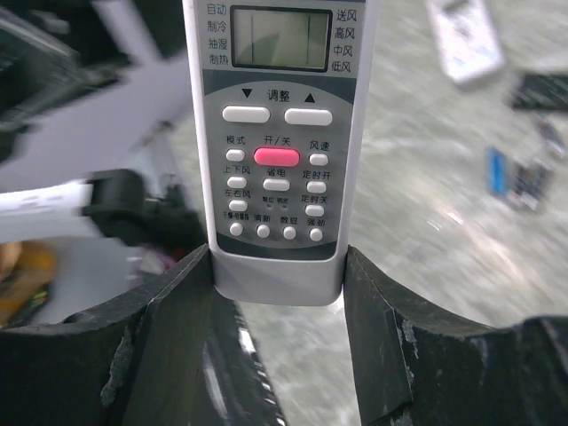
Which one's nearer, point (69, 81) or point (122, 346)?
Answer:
Point (122, 346).
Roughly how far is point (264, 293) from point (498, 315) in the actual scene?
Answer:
About 23.6 cm.
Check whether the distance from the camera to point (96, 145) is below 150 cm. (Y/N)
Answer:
Y
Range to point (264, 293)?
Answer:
13.7 cm from the camera.
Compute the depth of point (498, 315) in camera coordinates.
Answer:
Close to 28.1 cm.
